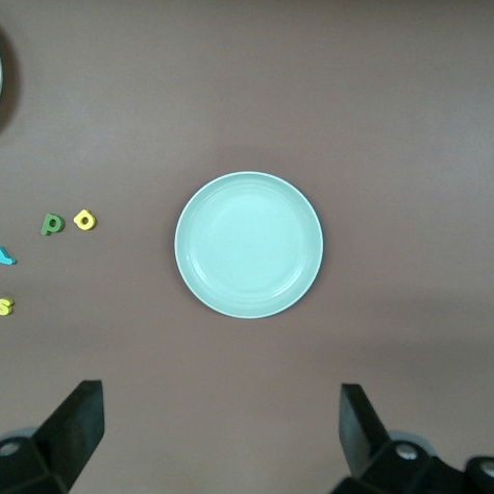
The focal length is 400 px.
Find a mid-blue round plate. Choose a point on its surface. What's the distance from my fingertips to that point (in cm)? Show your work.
Where the fingertips would meet: at (225, 392), depth ~ 16.4 cm
Mid-blue round plate: at (247, 233), depth ~ 56.1 cm
Forward = object depth - fingertip depth = 56.1 - 16.4 = 39.7 cm
Right of the fingertips ~ 0.5 cm
Down from the fingertips ~ -7.6 cm
Distance = sqrt(forward**2 + right**2 + down**2) = sqrt(39.7**2 + 0.5**2 + (-7.6)**2) = 40.4 cm
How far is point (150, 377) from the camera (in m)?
0.60
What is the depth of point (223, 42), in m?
0.53
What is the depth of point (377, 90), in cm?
53.5
